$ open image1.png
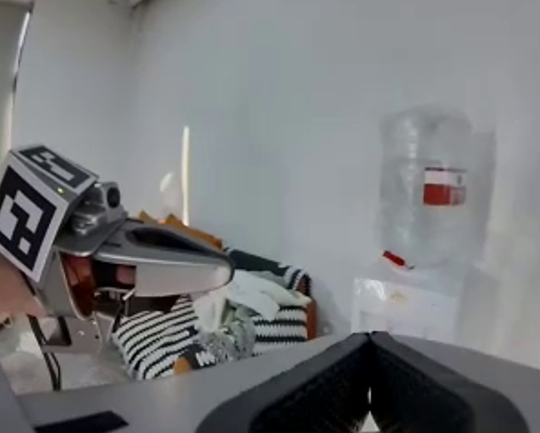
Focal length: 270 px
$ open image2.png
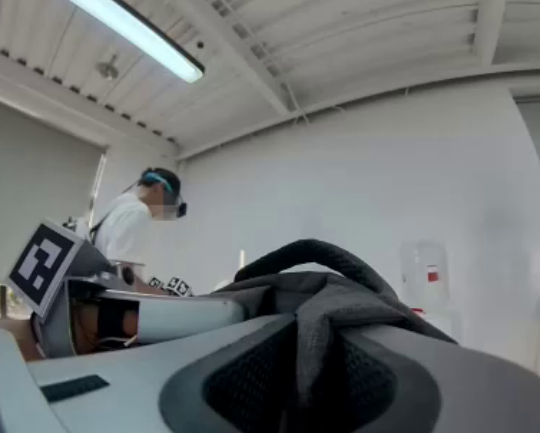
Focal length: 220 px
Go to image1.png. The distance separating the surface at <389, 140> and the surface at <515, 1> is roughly 73.0 centimeters.
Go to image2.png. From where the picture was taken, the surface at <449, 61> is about 123.5 centimeters away.
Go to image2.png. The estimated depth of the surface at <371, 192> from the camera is 163.6 centimeters.
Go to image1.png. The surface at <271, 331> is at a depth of 103.5 centimeters.
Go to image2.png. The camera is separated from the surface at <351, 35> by 131.1 centimeters.
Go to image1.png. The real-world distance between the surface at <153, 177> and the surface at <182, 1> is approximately 145.3 centimeters.
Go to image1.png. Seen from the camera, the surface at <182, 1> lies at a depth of 198.3 centimeters.
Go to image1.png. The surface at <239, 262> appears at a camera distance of 154.0 centimeters.
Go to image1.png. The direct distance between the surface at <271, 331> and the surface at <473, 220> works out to 84.1 centimeters.
